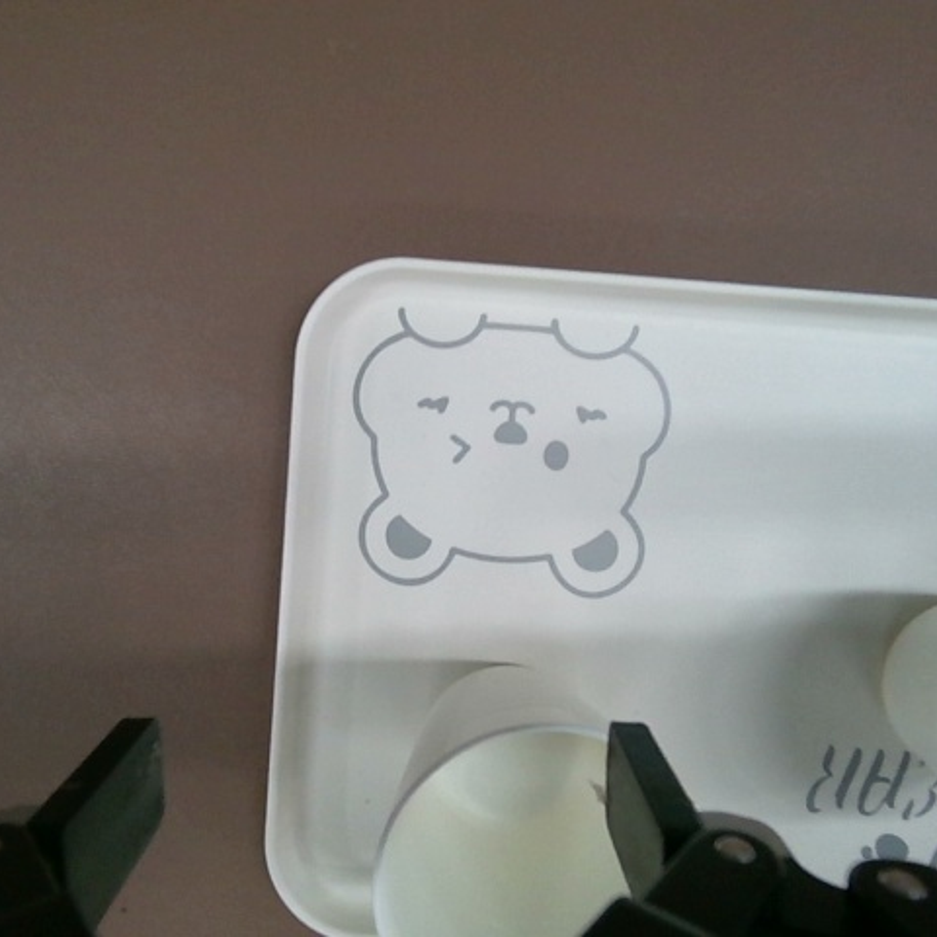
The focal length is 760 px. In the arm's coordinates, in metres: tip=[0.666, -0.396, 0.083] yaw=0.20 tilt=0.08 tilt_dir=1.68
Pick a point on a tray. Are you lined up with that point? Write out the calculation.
Tray: pixel (674, 496)
Spot straight below the gripper: (399, 662)
Gap right in the image ≈ 0.092 m
Gap up in the image ≈ 0.054 m
Image right, in the arm's axes = (cos(yaw), sin(yaw)) = (cos(0.20), sin(0.20)) = (0.980, 0.199)
Image up, in the arm's axes = (-sin(yaw), cos(yaw)) = (-0.199, 0.980)
Move = gap right · image right + gap up · image up = 0.092 · (0.980, 0.199) + 0.054 · (-0.199, 0.980) = (0.079, 0.071) m
Target = tip + move = (0.666, -0.396) + (0.079, 0.071) = (0.745, -0.325) m
Length of the move = √(0.079² + 0.071²) = 0.106 m
Lined up (within 0.02 m)? 0.106 ≥ 0.02, so no
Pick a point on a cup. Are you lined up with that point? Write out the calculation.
Cup: pixel (496, 848)
Spot straight below the gripper: (399, 662)
Gap right in the image ≈ 0.030 m
Gap up in the image ≈ -0.059 m
Image right, in the arm's axes = (cos(yaw), sin(yaw)) = (cos(0.20), sin(0.20)) = (0.980, 0.199)
Image up, in the arm's axes = (-sin(yaw), cos(yaw)) = (-0.199, 0.980)
Move = gap right · image right + gap up · image up = 0.030 · (0.980, 0.199) + (-0.059) · (-0.199, 0.980) = (0.041, -0.052) m
Target = tip + move = (0.666, -0.396) + (0.041, -0.052) = (0.707, -0.448) m
Length of the move = √(0.041² + (-0.052)²) = 0.066 m
Lined up (within 0.02 m)? 0.066 ≥ 0.02, so no
